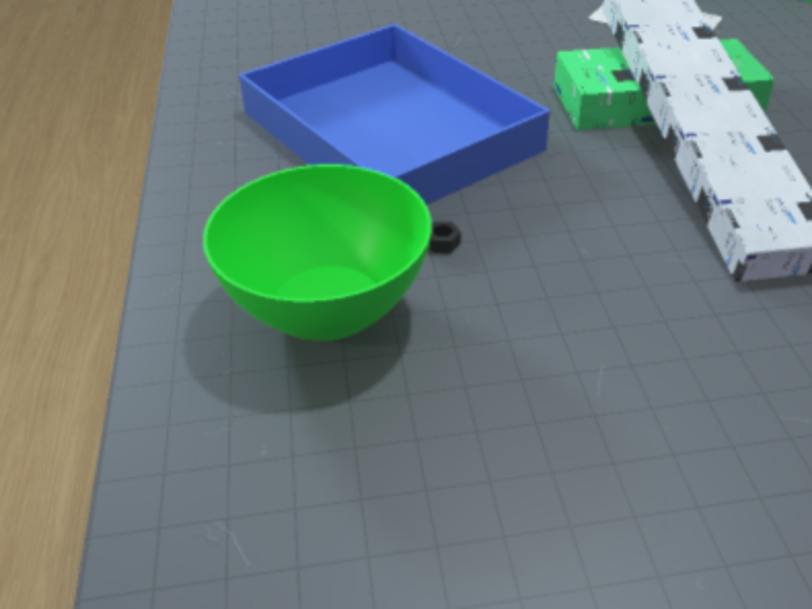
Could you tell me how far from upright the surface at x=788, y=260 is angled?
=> approx. 9 degrees
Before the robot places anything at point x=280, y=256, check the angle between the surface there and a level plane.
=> approx. 52 degrees
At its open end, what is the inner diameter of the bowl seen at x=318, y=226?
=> approx. 9.4 centimeters
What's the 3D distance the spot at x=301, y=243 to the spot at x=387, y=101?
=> approx. 16.8 centimeters
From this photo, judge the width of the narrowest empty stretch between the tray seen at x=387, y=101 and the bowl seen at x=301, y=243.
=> approx. 2.5 centimeters
